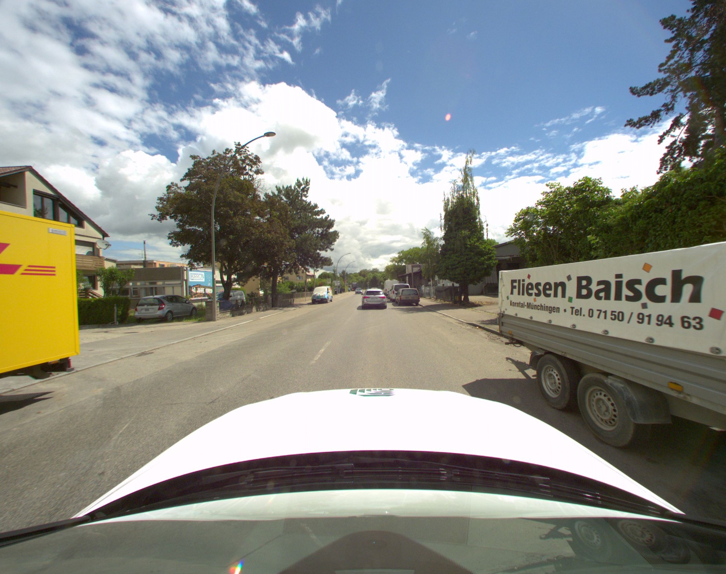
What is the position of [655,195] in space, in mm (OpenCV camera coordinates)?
(5731, -1762, 5418)

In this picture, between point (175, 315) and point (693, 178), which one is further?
point (175, 315)

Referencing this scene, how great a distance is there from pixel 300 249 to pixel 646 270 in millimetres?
23567

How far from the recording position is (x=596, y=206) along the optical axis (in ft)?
25.6

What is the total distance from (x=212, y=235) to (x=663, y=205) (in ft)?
67.3

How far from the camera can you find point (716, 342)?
169 cm

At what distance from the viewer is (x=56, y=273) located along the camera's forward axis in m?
4.28

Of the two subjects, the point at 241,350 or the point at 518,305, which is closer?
the point at 518,305

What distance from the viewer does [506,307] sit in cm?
444

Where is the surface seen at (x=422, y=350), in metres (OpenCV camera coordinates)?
(1.30, 1.53, 6.46)

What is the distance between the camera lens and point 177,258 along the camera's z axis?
2143cm

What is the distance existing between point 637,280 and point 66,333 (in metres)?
7.43

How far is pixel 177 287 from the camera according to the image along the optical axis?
93.2 feet

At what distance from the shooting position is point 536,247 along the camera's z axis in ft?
38.5

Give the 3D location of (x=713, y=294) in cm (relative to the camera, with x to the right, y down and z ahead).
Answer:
(221, 6, 174)

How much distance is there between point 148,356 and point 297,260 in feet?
63.2

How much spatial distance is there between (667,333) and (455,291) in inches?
762

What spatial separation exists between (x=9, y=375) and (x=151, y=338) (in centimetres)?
687

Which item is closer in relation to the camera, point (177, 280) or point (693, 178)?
point (693, 178)

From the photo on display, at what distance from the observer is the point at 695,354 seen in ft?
6.09

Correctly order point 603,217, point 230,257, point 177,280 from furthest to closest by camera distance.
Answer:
point 177,280
point 230,257
point 603,217

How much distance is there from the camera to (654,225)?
5.50 metres

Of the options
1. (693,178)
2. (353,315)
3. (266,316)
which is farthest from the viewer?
(266,316)
